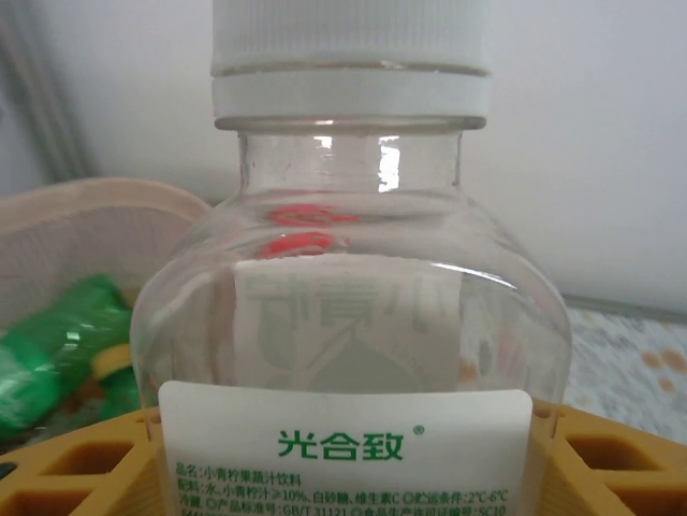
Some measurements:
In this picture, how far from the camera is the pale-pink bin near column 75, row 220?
It's 28.4 cm away.
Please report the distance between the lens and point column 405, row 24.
That's 6.2 cm.
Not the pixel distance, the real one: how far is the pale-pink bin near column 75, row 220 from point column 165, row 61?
roughly 29.2 cm
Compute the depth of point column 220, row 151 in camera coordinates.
57.7 cm or so.
